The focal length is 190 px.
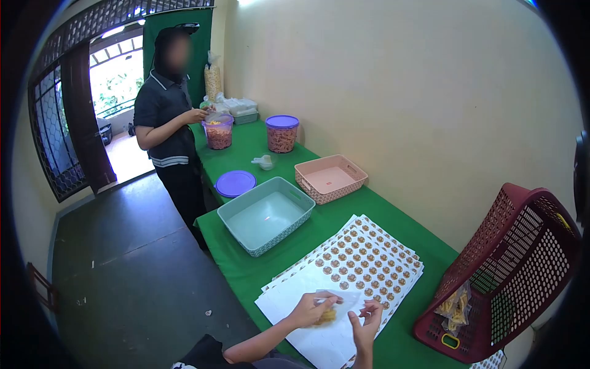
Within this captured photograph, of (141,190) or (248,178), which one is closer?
(248,178)

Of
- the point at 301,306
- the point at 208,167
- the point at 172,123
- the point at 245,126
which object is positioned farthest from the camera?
the point at 245,126

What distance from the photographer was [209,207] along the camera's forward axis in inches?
49.00

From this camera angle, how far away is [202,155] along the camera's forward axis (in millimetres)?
1065

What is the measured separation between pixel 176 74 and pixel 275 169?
0.740 metres

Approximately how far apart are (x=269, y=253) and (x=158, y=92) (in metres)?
0.874

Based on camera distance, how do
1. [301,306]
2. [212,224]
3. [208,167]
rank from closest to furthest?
1. [301,306]
2. [212,224]
3. [208,167]

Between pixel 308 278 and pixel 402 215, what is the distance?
1.761 ft

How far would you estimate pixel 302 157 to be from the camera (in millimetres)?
1173

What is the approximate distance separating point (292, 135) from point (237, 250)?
29.36 inches

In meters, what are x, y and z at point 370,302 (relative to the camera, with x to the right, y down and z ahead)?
(0.150, 0.265, 0.318)

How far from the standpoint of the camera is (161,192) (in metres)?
1.712

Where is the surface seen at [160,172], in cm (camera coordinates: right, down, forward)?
(-77.2, -3.6, 84.2)

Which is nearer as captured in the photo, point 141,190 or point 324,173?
point 324,173

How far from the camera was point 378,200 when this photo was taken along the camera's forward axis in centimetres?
85.7

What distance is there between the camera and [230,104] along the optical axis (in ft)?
4.734

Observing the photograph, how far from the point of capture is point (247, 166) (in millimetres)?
1009

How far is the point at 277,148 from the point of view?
1.143 metres

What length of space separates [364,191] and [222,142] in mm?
893

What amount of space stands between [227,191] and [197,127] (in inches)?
32.49

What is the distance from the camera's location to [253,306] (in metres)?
0.450

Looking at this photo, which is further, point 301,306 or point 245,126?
point 245,126

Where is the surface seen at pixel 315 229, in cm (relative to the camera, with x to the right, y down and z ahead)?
(6.0, 19.7, 72.1)
